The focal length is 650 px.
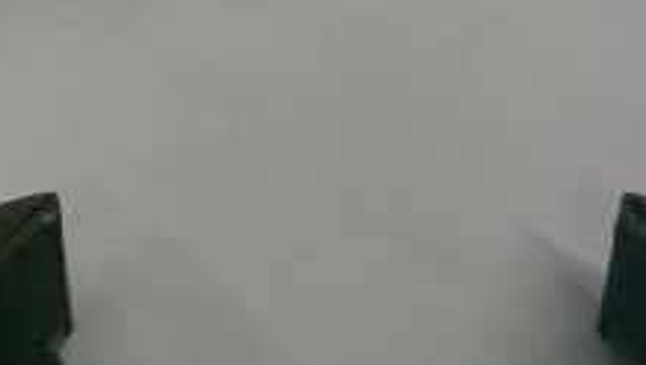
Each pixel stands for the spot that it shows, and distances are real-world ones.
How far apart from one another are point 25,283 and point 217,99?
0.062 metres

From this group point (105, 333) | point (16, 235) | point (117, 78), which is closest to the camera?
point (16, 235)

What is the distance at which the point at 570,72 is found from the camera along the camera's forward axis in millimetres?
140

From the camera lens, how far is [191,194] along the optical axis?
0.121 meters

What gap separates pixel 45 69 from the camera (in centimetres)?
13.0

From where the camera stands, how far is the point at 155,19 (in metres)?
0.137

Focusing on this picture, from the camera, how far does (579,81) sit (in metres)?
0.140

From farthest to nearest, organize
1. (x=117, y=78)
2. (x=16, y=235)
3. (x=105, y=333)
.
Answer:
(x=117, y=78) > (x=105, y=333) > (x=16, y=235)

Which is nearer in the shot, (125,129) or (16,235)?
(16,235)

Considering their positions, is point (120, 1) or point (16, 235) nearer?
point (16, 235)

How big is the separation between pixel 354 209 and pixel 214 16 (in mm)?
53

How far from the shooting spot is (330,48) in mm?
138

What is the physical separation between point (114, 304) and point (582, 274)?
0.085 m

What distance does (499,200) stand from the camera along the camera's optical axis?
0.414ft

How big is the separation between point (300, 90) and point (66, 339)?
0.066 m

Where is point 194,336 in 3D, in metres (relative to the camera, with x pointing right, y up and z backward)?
(-0.022, -0.027, -0.109)

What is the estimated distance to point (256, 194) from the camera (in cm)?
12.2

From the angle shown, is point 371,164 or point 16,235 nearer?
point 16,235

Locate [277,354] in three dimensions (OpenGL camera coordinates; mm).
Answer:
(-8, -30, -110)

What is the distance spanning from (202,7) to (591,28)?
8.5cm

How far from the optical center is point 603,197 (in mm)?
129

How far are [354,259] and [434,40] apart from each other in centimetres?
5.3

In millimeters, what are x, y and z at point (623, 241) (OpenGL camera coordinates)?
(42, -8, -92)
